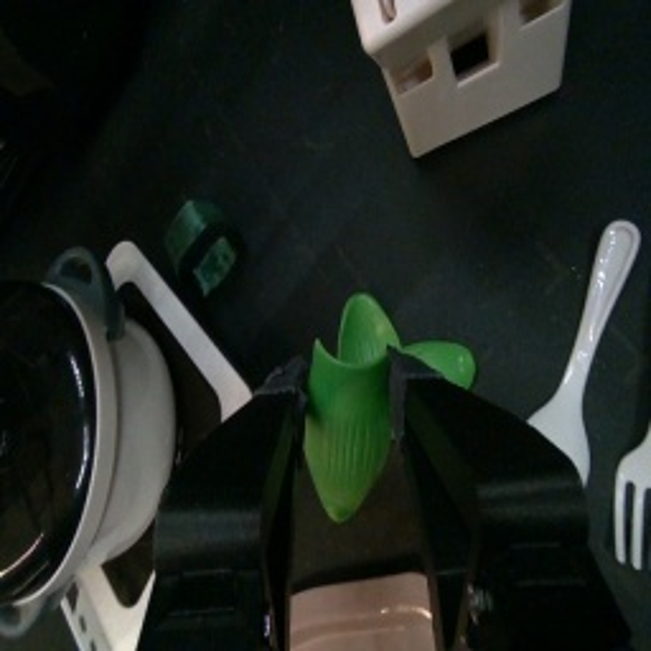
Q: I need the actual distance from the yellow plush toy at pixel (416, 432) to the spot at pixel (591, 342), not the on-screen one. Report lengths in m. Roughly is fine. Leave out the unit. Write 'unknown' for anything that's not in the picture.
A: unknown
Q: I'd like the distance from the camera to the spot at pixel (395, 143). Report lengths in m. Roughly is fine. Leave out the unit.
A: 0.22
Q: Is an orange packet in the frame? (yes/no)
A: no
